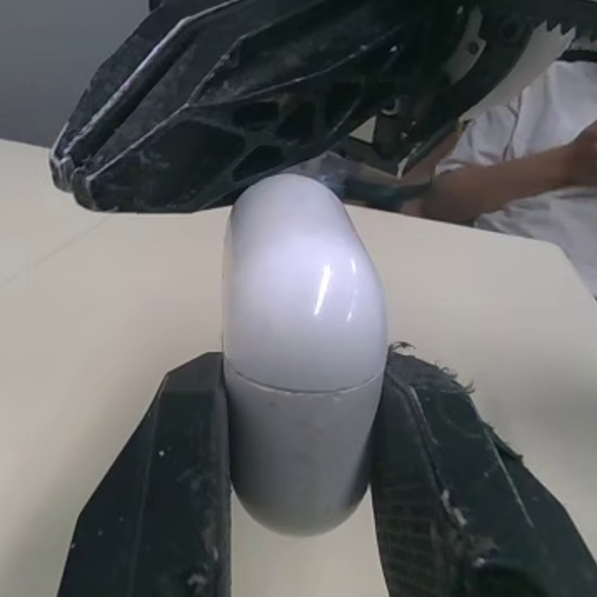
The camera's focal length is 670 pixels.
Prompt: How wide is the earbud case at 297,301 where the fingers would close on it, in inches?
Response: 0.8in

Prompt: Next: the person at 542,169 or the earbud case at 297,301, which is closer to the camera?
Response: the earbud case

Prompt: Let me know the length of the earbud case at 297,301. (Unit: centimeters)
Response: 4.8cm

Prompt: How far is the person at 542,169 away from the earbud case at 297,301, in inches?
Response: 38.6in

